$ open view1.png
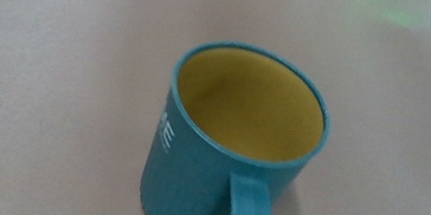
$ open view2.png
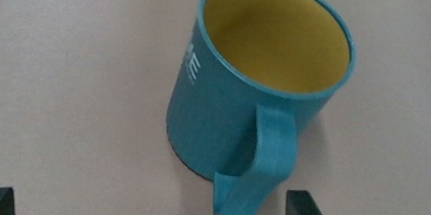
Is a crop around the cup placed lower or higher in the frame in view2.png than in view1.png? higher
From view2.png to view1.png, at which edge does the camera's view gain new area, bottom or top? top
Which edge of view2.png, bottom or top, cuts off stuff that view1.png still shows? top
